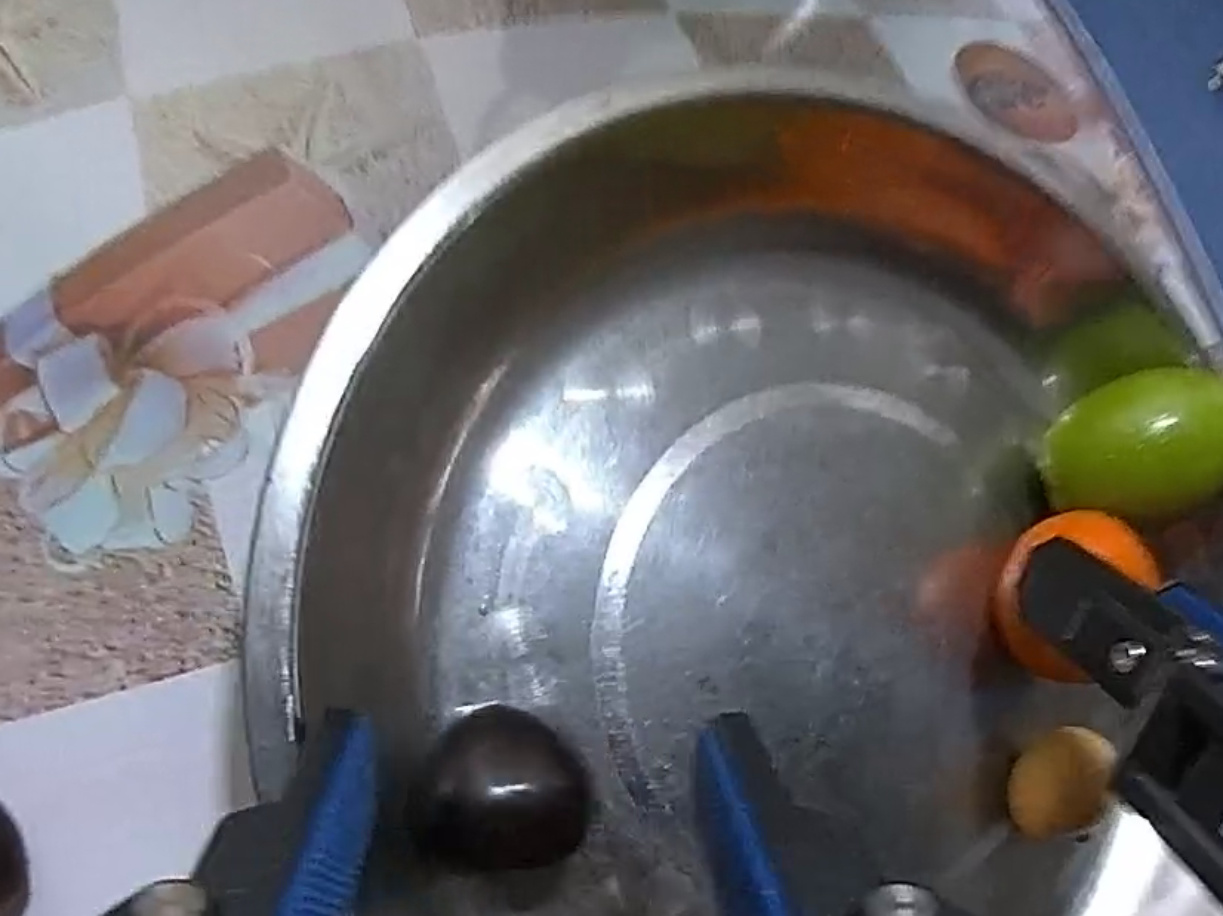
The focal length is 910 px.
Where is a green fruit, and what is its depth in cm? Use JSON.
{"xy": [1155, 443], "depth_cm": 16.6}
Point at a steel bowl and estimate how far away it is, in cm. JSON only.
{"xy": [677, 416], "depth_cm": 18.2}
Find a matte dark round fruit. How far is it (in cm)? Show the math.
Location: (505, 790)
Endpoints: (421, 771), (590, 813)
Size in the image = √((590 − 421)² + (813 − 771)²) = 174 px
True size ≈ 2.8 cm
Depth = focal length × true size ÷ size in the image = 910 × 2.8 ÷ 174 = 14.6 cm
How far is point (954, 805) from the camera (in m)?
0.174
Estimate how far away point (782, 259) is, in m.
0.192
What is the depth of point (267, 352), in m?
0.169
